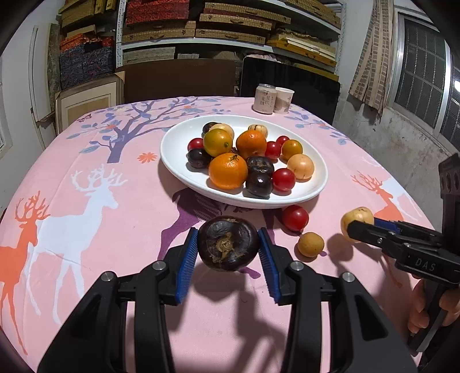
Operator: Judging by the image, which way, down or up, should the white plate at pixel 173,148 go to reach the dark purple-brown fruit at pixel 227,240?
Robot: Down.
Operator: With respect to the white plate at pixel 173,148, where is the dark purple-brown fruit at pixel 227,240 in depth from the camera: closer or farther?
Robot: Closer.
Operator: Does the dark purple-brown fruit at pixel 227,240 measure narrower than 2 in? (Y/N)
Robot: Y.
